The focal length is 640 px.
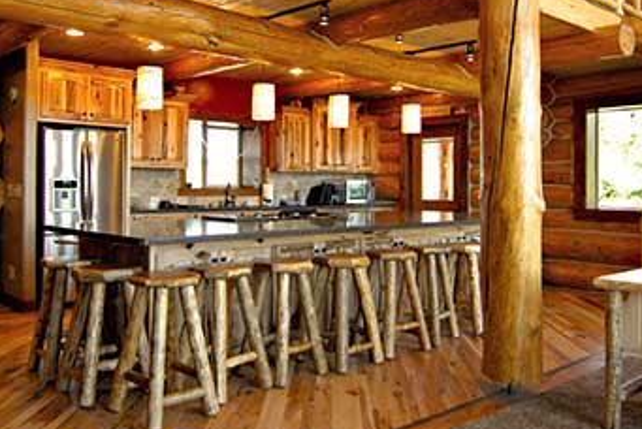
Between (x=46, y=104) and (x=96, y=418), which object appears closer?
(x=96, y=418)

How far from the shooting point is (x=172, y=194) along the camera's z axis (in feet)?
24.3

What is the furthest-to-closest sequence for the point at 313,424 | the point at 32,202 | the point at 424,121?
1. the point at 424,121
2. the point at 32,202
3. the point at 313,424

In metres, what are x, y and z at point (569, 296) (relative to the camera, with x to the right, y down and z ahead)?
(2.65, 0.86, 7.05)

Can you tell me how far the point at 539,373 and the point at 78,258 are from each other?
9.88ft

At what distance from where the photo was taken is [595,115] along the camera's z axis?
754cm

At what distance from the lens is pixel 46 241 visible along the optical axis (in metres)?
5.84

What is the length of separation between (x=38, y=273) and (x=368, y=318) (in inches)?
131

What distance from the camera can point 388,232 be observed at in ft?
16.6

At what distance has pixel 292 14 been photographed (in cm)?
480

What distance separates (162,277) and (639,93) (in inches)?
231

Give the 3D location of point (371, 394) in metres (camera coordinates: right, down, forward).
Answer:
(0.28, 0.98, 3.61)

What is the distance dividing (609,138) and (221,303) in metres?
5.86

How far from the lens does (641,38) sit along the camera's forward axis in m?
5.47

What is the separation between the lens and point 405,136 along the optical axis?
30.6 ft

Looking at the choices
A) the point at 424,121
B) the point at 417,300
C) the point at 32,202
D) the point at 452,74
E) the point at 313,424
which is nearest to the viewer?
the point at 313,424

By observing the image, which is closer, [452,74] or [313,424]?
[313,424]

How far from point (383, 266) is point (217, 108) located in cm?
387

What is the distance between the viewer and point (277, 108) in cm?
821

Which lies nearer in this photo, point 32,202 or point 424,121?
point 32,202

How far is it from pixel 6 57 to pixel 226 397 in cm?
435

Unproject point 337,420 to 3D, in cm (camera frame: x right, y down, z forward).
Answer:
(8, 100, 320)

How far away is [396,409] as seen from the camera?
338cm
